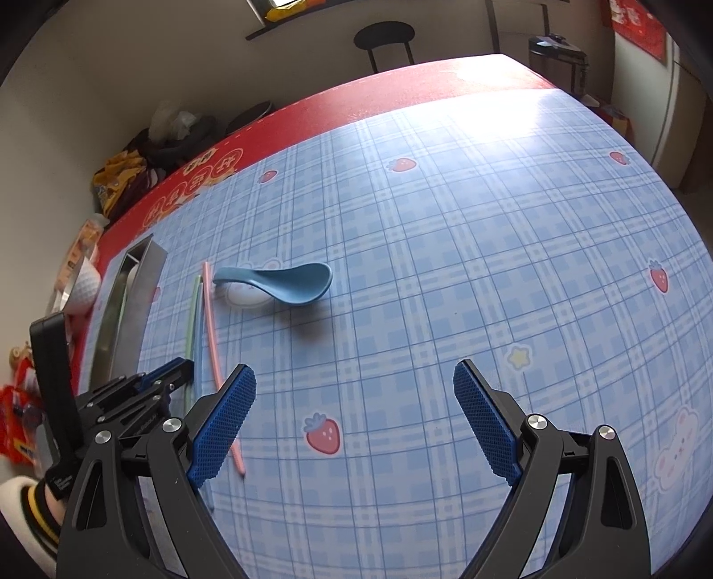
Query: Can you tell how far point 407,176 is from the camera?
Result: ~9.5 in.
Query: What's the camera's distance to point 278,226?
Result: ~10.6 in.
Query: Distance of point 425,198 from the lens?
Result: ~8.7 in.
